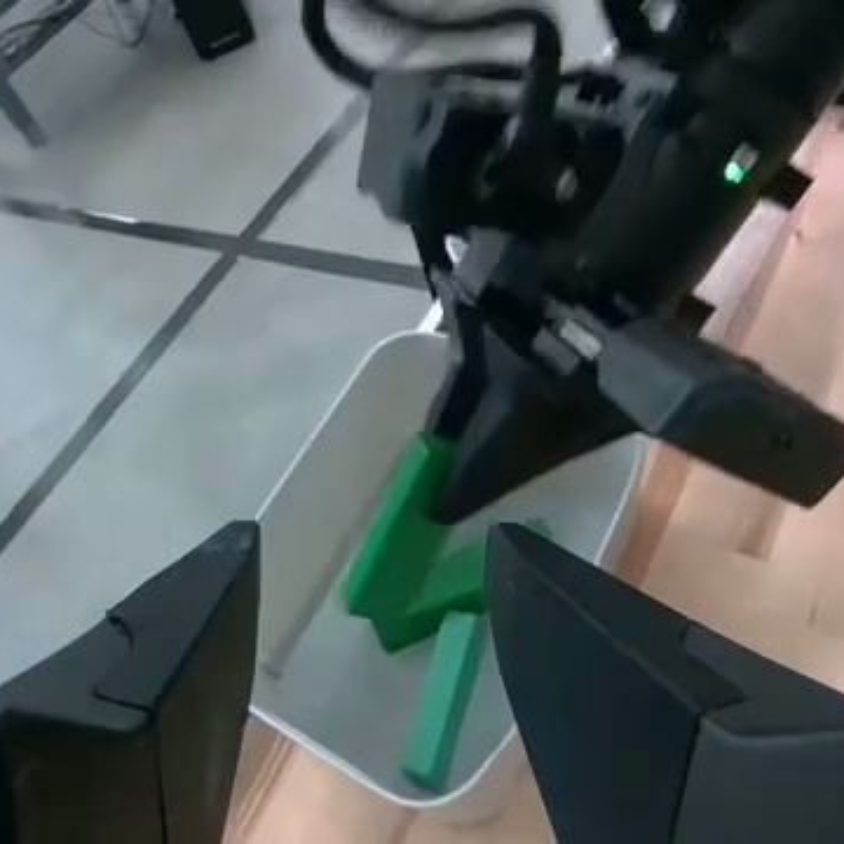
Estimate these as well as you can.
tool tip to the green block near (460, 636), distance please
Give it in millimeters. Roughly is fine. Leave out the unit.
245

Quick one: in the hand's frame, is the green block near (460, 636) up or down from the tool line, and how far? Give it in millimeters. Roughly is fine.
146 down

